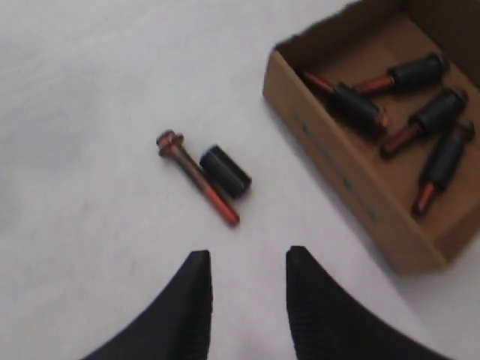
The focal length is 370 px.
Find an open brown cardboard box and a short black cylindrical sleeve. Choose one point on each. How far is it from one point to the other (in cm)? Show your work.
Open brown cardboard box: at (337, 181), depth ~ 23.8 cm
Short black cylindrical sleeve: at (226, 171), depth ~ 23.4 cm
Gap in the image plane ~ 7.2 cm
Depth gap = 23.8 - 23.4 = 0.4 cm
Total distance = sqrt(gap in the image plane**2 + depth gap**2) = sqrt(7.2**2 + 0.4**2) = 7.2 cm
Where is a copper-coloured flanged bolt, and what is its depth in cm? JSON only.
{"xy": [199, 179], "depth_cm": 23.8}
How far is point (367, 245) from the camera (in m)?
0.242
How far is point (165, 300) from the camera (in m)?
0.087
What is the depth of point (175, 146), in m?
0.240
